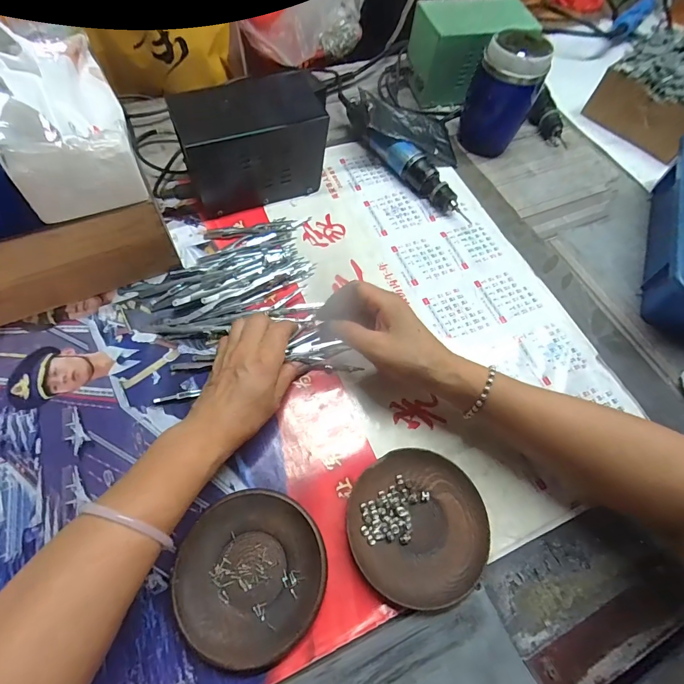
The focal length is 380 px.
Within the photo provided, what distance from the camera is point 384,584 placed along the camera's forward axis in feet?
0.955

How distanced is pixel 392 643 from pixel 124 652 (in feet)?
0.637

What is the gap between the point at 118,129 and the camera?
0.293 metres

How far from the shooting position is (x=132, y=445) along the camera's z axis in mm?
340

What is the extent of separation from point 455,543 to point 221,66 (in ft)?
2.354

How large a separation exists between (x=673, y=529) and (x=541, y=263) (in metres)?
0.313

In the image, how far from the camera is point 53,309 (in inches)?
15.73

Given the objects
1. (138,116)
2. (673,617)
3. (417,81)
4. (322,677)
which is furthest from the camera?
(417,81)

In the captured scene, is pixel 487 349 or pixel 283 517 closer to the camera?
pixel 283 517

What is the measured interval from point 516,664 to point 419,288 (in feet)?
1.130

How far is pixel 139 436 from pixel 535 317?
0.431 meters

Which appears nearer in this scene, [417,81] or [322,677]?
[322,677]

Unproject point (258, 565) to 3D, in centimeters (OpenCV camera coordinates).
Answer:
(-6.6, 17.7, 29.9)

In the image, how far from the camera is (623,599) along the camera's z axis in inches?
12.06

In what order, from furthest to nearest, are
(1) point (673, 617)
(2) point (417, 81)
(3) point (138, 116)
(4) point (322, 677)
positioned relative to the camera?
(2) point (417, 81) → (3) point (138, 116) → (1) point (673, 617) → (4) point (322, 677)

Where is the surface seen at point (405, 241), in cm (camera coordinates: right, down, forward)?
(8.0, -12.7, 47.8)

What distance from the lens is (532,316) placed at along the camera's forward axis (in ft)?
1.424

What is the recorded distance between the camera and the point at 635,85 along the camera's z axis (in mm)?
574

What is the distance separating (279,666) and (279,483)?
12.5 centimetres

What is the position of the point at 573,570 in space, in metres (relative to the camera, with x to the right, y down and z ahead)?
(0.192, 0.190, 0.314)

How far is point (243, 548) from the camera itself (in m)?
0.304

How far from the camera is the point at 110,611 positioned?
0.703 feet

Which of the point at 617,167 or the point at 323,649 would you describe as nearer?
the point at 323,649
